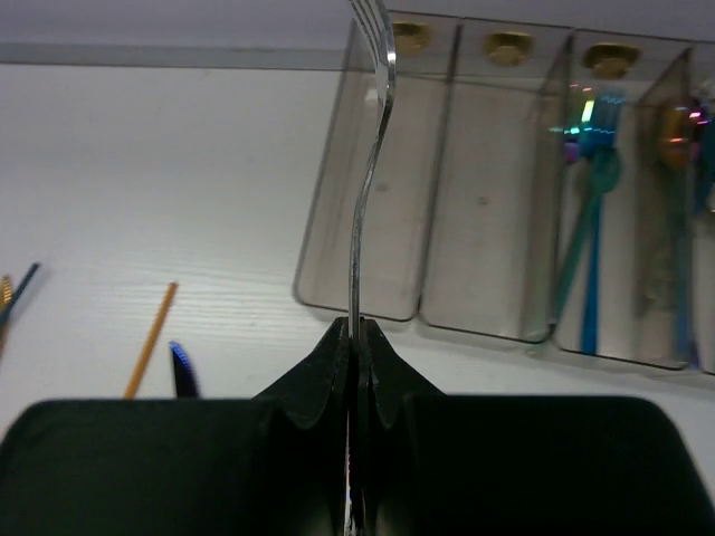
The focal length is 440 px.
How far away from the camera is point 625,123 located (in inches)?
14.04

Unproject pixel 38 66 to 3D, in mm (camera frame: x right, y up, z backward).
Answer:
(-297, 188, -410)

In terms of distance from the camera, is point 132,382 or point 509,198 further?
point 509,198

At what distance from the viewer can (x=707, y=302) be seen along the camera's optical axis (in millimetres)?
313

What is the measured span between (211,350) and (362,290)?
120mm

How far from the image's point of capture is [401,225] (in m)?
0.345

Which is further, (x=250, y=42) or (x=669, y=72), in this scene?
(x=250, y=42)

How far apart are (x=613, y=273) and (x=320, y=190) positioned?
23.2 centimetres

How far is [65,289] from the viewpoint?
0.346 metres

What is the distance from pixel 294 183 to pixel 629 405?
0.344 metres

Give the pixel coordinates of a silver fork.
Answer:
(363, 190)

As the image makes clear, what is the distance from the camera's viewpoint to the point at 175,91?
39.3cm

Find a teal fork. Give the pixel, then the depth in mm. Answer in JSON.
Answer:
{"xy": [590, 223], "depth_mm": 334}

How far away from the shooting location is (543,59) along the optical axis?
1.136 ft

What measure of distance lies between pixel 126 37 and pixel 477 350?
0.415 m

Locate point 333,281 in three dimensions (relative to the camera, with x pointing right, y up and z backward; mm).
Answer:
(-15, -12, -336)

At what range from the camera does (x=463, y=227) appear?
0.342 metres

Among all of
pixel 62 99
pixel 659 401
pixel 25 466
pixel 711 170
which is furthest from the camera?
pixel 62 99

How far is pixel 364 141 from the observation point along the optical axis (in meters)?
0.367
